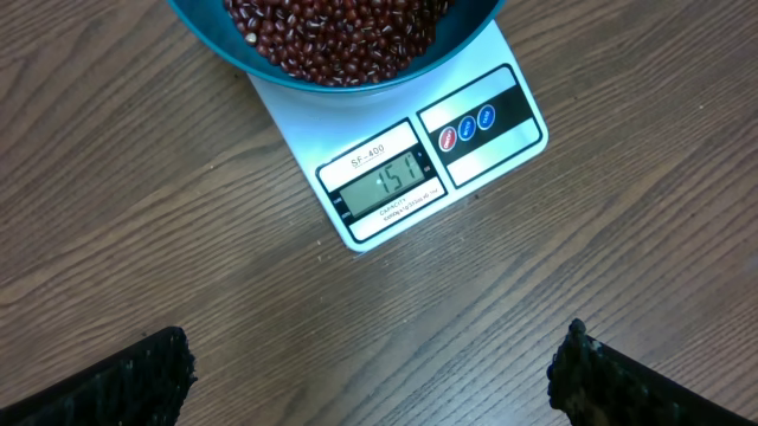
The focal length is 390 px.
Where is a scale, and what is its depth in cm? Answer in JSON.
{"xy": [400, 147], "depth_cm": 24.2}
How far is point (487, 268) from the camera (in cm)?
26.6
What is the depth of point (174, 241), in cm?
25.5
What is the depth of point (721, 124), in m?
0.27
